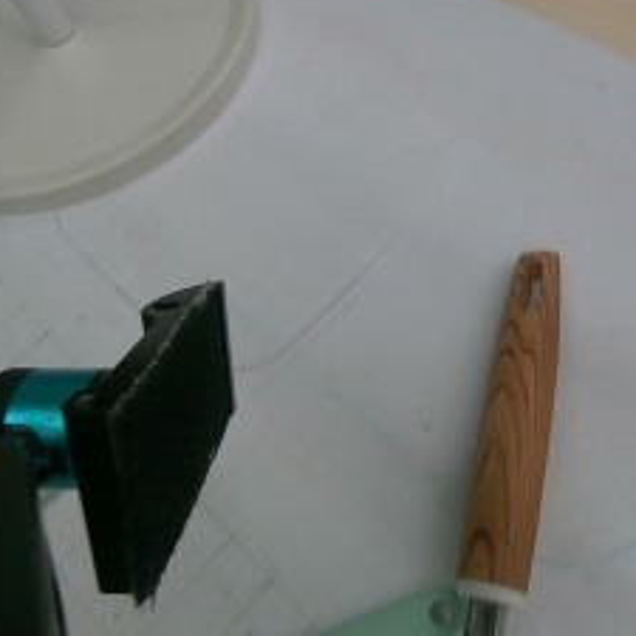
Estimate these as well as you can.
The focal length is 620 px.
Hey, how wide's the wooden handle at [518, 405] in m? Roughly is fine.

approximately 0.02 metres

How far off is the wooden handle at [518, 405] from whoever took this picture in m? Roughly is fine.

approximately 0.19 metres

